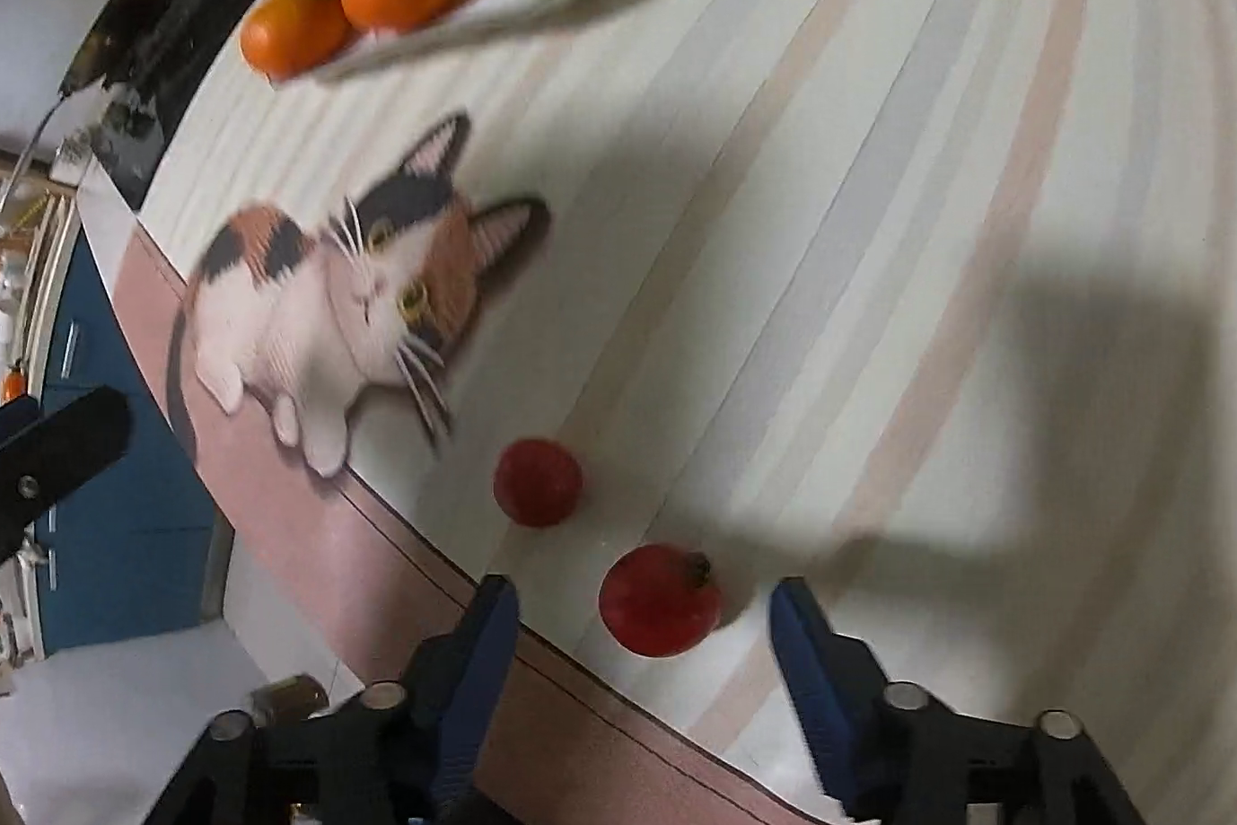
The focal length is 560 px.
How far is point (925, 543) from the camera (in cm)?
14.5
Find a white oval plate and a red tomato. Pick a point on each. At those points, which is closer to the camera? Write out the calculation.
White oval plate: at (368, 52), depth ≈ 20.4 cm
Red tomato: at (662, 603), depth ≈ 14.7 cm
Comparison: 14.7 < 20.4
Answer: red tomato
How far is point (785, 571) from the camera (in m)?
0.16
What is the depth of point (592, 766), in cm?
17.3
